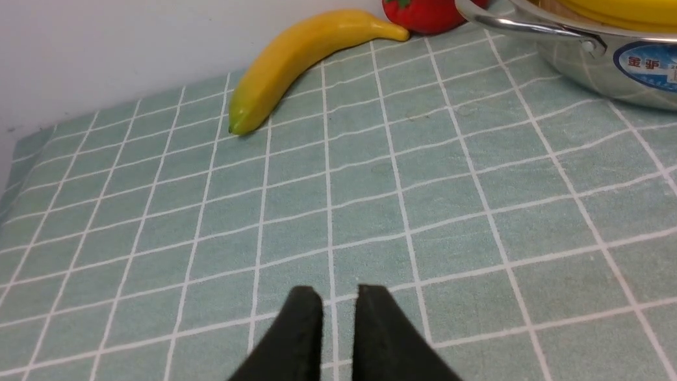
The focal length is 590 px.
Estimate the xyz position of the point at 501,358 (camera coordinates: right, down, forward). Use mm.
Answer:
(73, 76, 267)

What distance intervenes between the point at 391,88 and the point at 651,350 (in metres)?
0.276

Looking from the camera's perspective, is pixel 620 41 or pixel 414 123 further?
pixel 414 123

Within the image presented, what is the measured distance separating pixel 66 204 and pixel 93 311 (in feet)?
0.451

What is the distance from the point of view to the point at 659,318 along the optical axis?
10.34 inches

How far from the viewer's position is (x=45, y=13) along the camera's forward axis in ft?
1.724

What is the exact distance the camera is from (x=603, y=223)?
1.014 ft

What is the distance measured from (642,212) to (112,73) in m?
0.476

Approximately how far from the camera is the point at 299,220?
0.376m

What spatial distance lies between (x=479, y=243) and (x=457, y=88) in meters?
0.160

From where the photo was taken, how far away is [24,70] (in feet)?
1.829

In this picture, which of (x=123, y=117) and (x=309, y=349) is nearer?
(x=309, y=349)

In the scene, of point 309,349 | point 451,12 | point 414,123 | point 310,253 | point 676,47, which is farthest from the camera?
point 451,12

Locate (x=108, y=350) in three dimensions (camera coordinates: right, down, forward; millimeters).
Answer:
(-132, 92, 336)

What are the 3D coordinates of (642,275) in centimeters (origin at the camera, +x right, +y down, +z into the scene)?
(14.2, 4.0, 28.1)

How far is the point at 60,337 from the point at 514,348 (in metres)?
0.263

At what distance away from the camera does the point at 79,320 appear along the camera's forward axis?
0.362 m

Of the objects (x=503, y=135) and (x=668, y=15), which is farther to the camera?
(x=503, y=135)

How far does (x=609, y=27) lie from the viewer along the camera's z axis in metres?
0.315

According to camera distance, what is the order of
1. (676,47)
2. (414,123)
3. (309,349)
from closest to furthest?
(309,349)
(676,47)
(414,123)

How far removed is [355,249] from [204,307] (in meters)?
0.094

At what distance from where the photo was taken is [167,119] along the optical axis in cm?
53.2

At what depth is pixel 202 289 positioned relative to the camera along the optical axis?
35.3 cm
